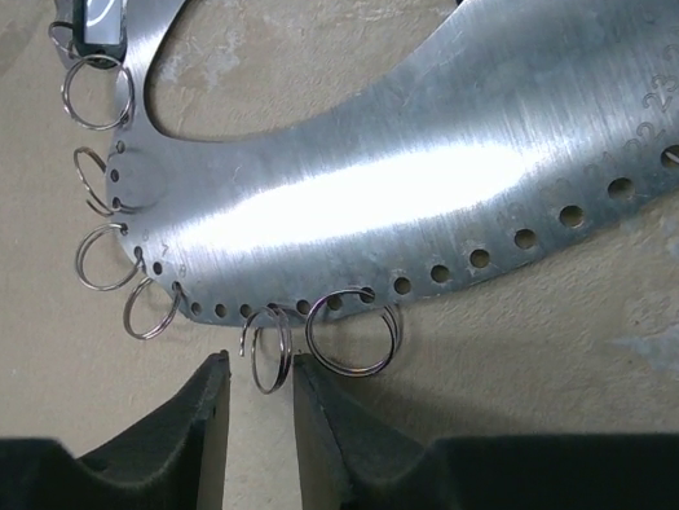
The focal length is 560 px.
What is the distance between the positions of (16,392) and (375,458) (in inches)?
8.20

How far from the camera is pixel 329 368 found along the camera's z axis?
14.7 centimetres

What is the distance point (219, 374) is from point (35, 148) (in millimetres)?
133

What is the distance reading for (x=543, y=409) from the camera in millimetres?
127

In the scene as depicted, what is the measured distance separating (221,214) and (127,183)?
0.041 metres

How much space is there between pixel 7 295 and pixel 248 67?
0.491 feet

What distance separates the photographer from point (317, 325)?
0.496 feet

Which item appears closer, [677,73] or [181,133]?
[677,73]

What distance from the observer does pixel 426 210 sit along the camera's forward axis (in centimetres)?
13.1

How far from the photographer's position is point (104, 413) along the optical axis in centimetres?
19.9

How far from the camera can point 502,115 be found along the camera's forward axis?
0.121 m

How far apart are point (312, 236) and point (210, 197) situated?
36 millimetres

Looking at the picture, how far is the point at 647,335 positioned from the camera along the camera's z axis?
0.117 meters

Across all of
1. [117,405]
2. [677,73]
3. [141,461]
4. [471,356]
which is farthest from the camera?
[117,405]

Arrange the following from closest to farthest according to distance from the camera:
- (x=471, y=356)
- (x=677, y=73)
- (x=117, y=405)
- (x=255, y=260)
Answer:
1. (x=677, y=73)
2. (x=471, y=356)
3. (x=255, y=260)
4. (x=117, y=405)

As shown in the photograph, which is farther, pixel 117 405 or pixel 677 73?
pixel 117 405

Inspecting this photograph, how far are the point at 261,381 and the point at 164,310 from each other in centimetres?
4.2

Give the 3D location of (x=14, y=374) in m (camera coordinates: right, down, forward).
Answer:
(-0.139, 0.051, 0.224)

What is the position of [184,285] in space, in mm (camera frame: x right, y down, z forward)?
(-48, 9, 170)

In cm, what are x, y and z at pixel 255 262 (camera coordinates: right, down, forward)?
(-2.4, 0.2, 15.6)

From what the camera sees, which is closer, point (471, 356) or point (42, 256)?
point (471, 356)

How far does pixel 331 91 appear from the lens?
0.459 feet

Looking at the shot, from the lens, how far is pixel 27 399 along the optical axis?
0.222 metres
